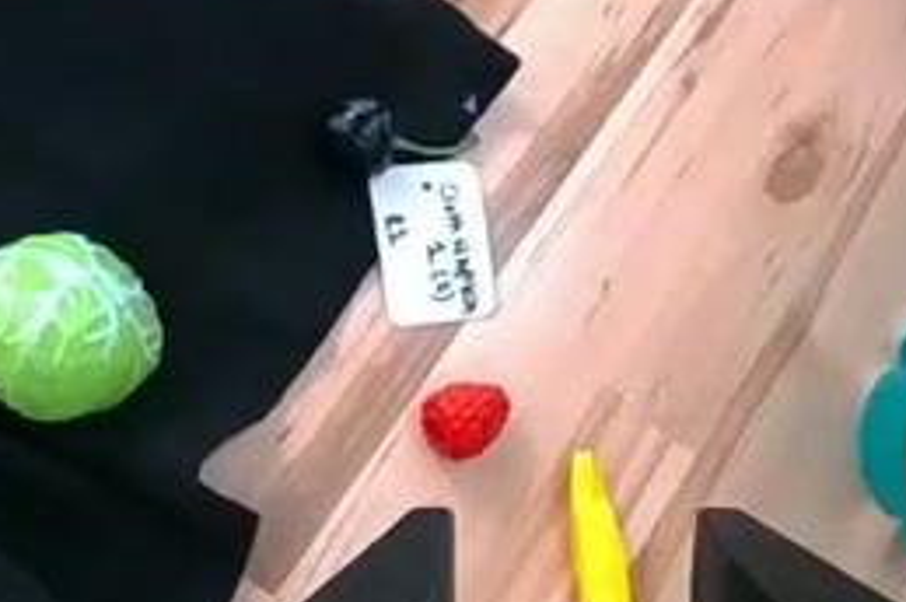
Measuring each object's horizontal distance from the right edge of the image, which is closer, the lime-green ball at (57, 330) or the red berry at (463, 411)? the red berry
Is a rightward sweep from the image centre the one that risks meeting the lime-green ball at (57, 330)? no
